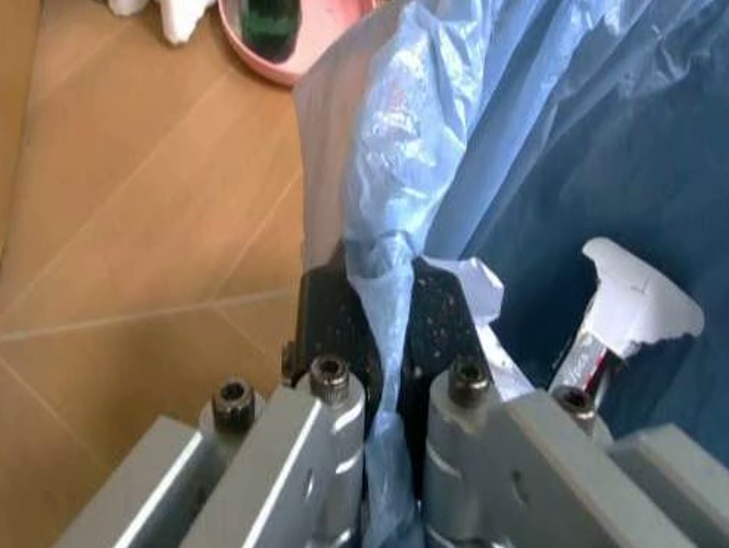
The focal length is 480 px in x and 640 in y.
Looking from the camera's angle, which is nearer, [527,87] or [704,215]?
[527,87]

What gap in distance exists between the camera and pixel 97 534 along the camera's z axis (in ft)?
0.213

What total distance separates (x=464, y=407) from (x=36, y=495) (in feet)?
1.311

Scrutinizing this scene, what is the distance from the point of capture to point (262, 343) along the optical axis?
446 mm

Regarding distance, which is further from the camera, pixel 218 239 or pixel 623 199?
pixel 218 239

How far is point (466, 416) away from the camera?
89 millimetres

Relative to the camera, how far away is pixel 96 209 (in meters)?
0.458

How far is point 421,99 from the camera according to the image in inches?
4.30

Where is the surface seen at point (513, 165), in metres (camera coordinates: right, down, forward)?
(0.062, -0.035, 0.205)

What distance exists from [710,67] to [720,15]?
0.051 ft

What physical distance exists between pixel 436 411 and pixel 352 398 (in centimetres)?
1.6

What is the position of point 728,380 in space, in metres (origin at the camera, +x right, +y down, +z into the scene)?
(0.162, 0.036, 0.225)

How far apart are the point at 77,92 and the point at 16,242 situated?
0.152m

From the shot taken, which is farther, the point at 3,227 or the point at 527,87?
the point at 3,227

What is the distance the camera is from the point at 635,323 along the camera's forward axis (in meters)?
0.233

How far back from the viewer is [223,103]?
1.789ft

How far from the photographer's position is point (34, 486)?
0.358 m

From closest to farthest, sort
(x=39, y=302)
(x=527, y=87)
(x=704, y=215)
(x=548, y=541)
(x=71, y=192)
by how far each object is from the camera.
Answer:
(x=548, y=541) → (x=527, y=87) → (x=704, y=215) → (x=39, y=302) → (x=71, y=192)

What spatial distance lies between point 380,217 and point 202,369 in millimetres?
363

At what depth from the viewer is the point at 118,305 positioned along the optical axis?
0.428 m

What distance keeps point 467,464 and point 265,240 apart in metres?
0.422

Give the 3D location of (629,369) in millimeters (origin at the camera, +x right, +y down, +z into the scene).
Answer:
(138, 37, 259)

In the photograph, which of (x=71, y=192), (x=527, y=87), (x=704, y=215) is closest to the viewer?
(x=527, y=87)
